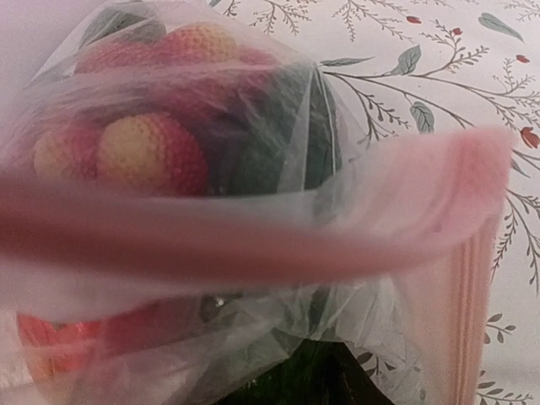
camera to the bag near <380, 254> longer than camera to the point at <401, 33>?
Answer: No.
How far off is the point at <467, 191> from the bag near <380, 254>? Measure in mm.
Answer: 44 millimetres.
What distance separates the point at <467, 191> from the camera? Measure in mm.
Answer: 94 millimetres.
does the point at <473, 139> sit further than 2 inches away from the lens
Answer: Yes.
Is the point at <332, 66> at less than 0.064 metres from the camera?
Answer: No.
